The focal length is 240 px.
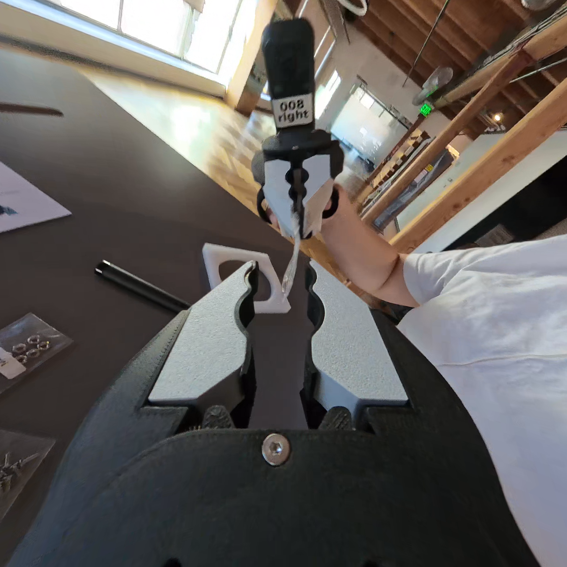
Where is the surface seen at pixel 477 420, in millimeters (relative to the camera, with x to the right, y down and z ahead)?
(167, 118, 205)

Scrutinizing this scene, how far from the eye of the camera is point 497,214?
380.6cm

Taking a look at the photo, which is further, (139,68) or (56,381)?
(139,68)

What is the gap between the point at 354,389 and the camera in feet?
0.215

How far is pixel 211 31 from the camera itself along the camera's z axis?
4.306 meters

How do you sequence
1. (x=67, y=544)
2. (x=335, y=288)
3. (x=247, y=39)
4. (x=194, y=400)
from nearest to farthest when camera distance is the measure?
(x=67, y=544), (x=194, y=400), (x=335, y=288), (x=247, y=39)

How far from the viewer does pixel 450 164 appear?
4791mm

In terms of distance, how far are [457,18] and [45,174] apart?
19.911 feet

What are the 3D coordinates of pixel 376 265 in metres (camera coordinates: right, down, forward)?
(0.164, -0.031, 0.420)

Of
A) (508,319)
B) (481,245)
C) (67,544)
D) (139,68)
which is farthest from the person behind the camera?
(481,245)

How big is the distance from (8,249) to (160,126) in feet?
11.483

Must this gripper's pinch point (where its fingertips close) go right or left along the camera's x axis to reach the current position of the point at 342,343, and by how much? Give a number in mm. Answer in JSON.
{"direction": "right", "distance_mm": 20}

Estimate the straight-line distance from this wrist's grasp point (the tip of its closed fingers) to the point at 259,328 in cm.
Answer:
19.1

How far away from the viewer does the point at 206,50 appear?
4529 millimetres

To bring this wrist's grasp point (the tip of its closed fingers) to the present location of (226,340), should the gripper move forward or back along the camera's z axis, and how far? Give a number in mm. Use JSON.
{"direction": "back", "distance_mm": 72}

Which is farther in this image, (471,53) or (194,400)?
(471,53)

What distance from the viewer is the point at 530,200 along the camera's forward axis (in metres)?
3.583

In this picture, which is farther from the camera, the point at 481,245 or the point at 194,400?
the point at 481,245

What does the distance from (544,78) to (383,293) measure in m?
5.930

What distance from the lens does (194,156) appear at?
2.905 meters

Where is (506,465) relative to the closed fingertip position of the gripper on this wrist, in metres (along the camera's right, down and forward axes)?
(0.166, 0.149, 0.023)

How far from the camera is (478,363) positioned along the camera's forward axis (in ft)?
0.773

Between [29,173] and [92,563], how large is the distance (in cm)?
40.8

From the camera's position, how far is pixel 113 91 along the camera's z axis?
9.200 feet

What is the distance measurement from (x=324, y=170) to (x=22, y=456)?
29.5cm

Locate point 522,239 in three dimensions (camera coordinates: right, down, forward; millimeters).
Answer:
(3881, -707, 3862)

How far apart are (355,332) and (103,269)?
268mm
